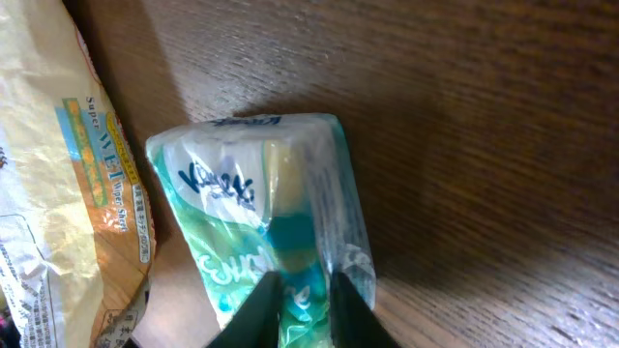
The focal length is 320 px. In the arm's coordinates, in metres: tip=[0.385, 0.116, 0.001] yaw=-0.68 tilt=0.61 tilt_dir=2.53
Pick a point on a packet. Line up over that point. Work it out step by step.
Packet: at (254, 172)
Going straight down, the gripper lands at: (306, 287)
Offset right in the image ≈ -0.009 m
Offset up in the image ≈ 0.040 m
Image right, in the arm's axes = (cos(yaw), sin(yaw)) = (cos(-0.68), sin(-0.68)) = (0.778, -0.629)
Image up, in the arm's axes = (-sin(yaw), cos(yaw)) = (0.629, 0.778)
Move = offset right × image right + offset up × image up = -0.009 × (0.778, -0.629) + 0.040 × (0.629, 0.778) = (0.018, 0.037) m
Target = tip + move = (0.385, 0.116) + (0.018, 0.037) = (0.403, 0.153) m
Distance to move = √(0.018² + 0.037²) = 0.041 m
Lined up before moving (within 0.02 m)? 0.041 ≥ 0.02, so no
